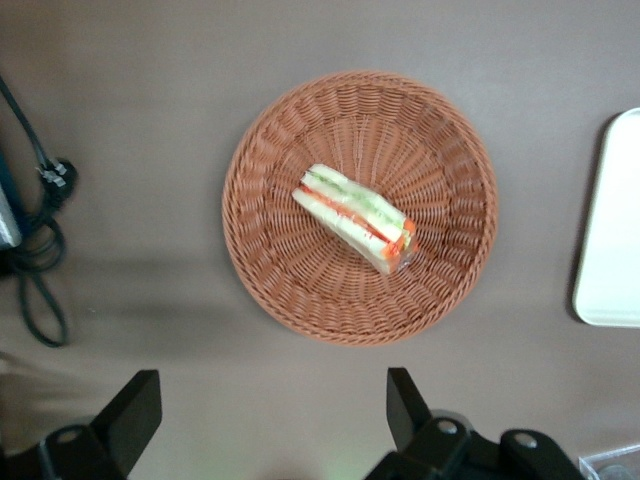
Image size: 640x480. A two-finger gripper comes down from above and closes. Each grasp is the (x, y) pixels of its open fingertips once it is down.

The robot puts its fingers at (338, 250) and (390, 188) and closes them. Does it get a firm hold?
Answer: Yes

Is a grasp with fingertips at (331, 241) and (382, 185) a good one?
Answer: Yes

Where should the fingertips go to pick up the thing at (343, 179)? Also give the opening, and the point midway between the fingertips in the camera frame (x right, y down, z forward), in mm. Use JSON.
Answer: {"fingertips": [[331, 242], [380, 183]], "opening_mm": 79, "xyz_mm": [33, -33, 398]}

